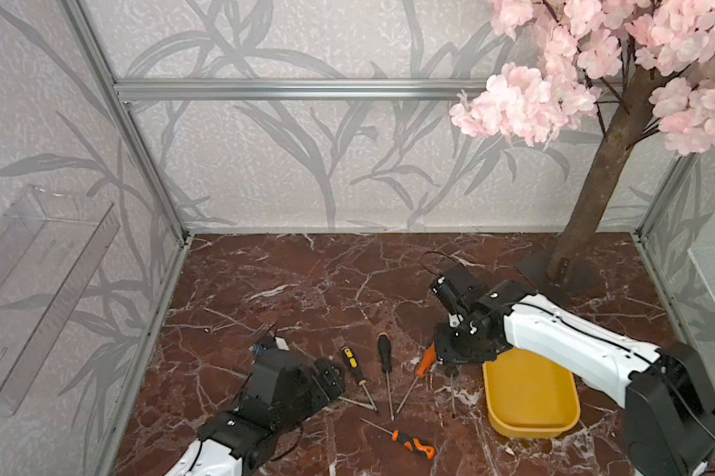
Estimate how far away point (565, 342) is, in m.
0.567
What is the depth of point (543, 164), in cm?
113.5
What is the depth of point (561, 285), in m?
1.120
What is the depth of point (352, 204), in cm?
121.8
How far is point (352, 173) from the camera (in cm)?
114.2
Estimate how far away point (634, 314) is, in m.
1.074
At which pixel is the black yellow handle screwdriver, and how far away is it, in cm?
(349, 353), 98.4 cm
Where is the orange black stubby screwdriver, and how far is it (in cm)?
(428, 452), 85.8 cm
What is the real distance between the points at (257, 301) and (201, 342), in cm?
14.5
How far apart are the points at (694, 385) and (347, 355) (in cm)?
62.6
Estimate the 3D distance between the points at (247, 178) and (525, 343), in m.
0.795
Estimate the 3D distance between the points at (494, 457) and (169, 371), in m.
0.652
